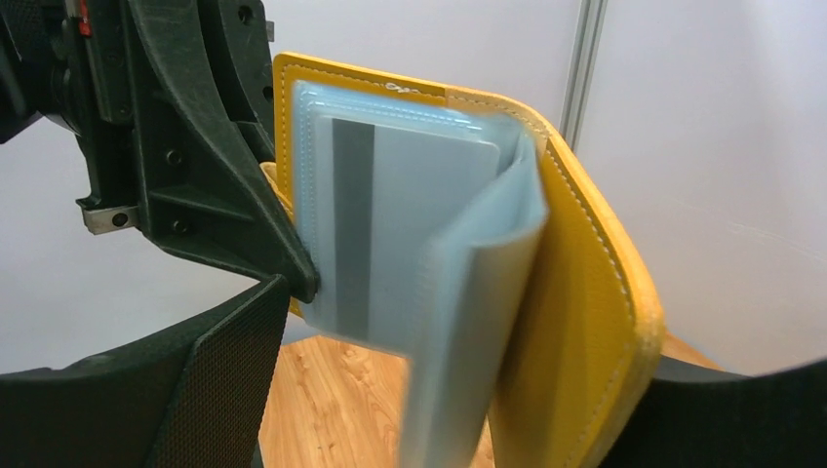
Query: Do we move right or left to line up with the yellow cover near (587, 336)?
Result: right
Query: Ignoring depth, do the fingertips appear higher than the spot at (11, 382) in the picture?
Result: yes
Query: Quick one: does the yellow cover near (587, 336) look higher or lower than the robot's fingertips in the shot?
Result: lower
